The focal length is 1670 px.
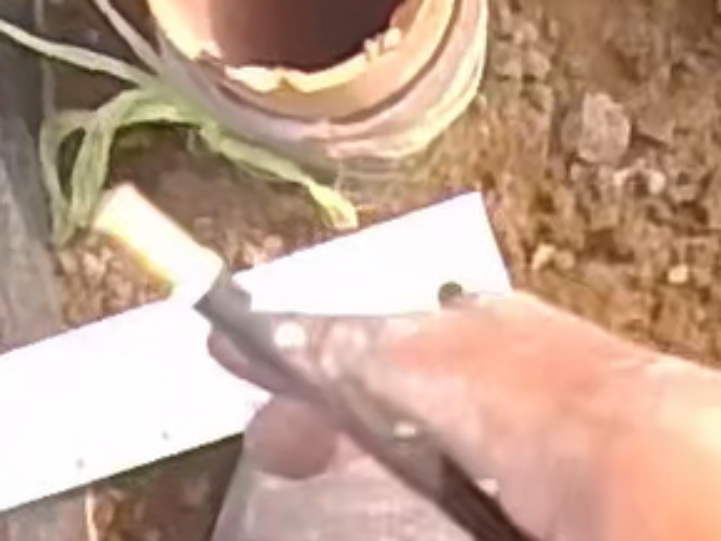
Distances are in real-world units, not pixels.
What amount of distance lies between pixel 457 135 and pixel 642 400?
31.5 centimetres

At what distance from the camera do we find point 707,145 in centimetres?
53.0

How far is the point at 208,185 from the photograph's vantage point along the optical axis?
55.6 centimetres

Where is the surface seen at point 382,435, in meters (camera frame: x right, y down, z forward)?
(0.003, 0.024, 0.245)

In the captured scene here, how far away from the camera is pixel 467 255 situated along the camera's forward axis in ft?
1.449

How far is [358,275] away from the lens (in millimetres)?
444

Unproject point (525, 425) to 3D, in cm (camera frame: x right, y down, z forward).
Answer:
(2.3, 2.2, 23.7)

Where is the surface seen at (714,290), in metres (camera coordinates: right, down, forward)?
(0.113, 0.006, 0.537)

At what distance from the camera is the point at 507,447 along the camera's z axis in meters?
0.239

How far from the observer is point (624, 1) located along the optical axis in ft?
1.797

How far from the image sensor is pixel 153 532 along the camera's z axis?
56.6 cm

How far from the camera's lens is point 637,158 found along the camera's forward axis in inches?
21.14

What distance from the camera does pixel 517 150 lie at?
538 millimetres
